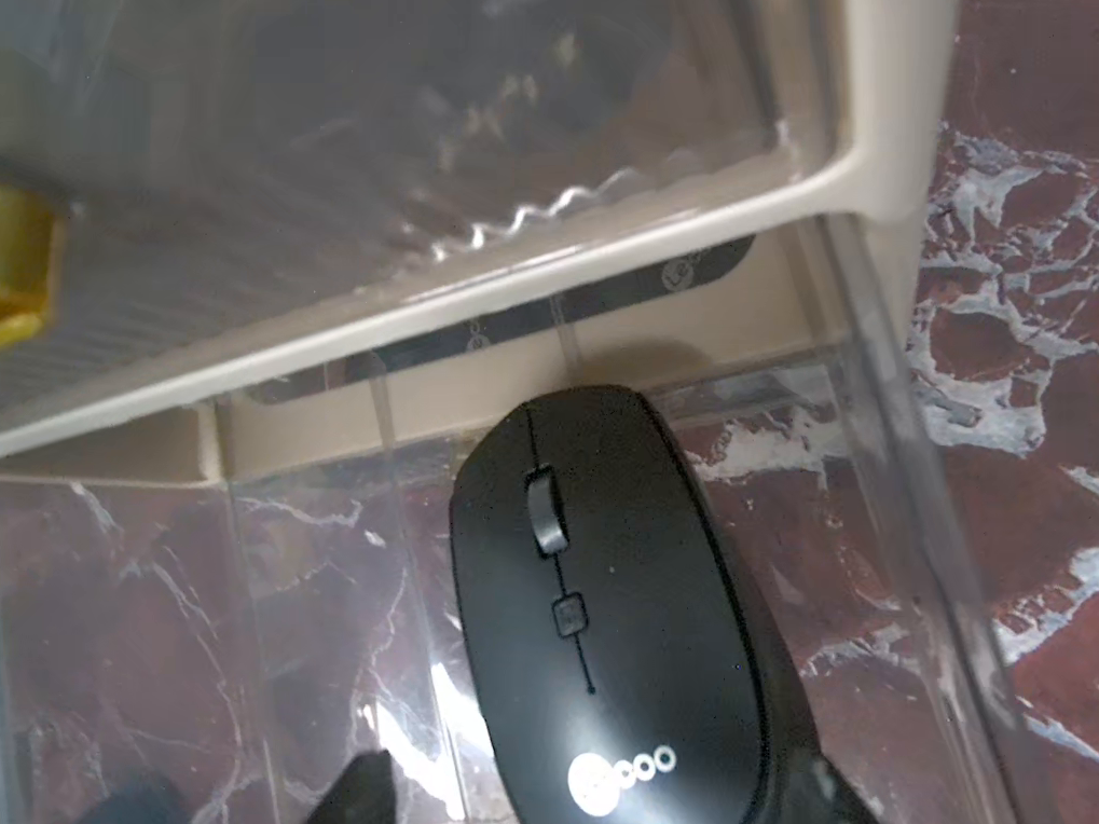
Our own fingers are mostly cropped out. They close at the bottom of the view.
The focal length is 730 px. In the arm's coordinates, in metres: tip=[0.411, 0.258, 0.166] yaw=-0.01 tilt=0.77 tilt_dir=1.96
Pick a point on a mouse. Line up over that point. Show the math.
Mouse: at (633, 670)
Going straight down, the gripper lands at: (651, 736)
Gap right in the picture: about -0.003 m
Gap up in the picture: about 0.010 m
Picture right, in the arm's axes = (cos(yaw), sin(yaw)) = (cos(-0.01), sin(-0.01)) = (1.000, -0.010)
Picture up, in the arm's axes = (-sin(yaw), cos(yaw)) = (0.010, 1.000)
Move = gap right * picture right + gap up * picture up = -0.003 * (1.000, -0.010) + 0.010 * (0.010, 1.000) = (-0.003, 0.010) m
Target = tip + move = (0.411, 0.258) + (-0.003, 0.010) = (0.408, 0.268) m
Distance to move = sqrt((-0.003)^2 + 0.010^2) = 0.010 m
Lined up already (within 0.02 m)? 0.010 < 0.02, so yes
